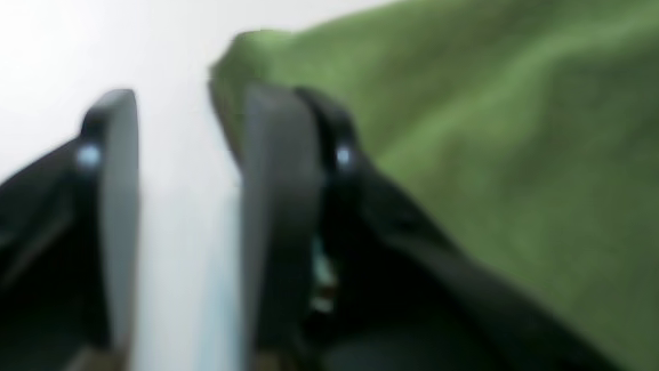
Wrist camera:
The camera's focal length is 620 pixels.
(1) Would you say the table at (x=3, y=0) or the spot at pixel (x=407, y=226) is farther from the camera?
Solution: table at (x=3, y=0)
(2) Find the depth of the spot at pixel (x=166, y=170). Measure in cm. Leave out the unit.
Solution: 13.2
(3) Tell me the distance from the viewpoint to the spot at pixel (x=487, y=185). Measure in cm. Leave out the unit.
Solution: 14.7
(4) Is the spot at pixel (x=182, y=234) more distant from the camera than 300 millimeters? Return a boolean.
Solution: false
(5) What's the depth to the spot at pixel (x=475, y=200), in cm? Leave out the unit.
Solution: 14.5
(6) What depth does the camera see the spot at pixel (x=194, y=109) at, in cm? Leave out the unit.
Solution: 13.8
